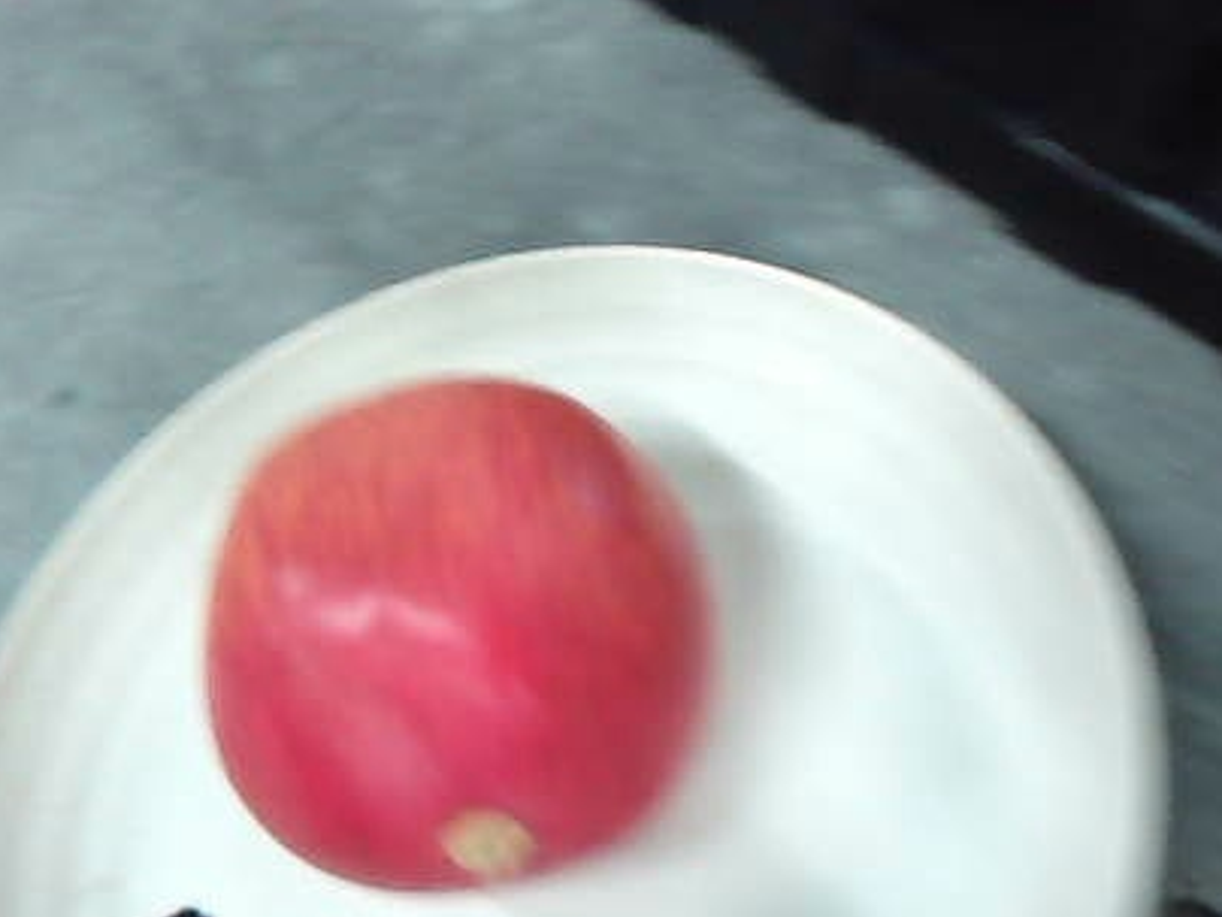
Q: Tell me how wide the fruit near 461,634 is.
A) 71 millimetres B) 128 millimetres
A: A
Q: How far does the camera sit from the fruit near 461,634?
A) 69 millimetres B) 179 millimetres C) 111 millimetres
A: B
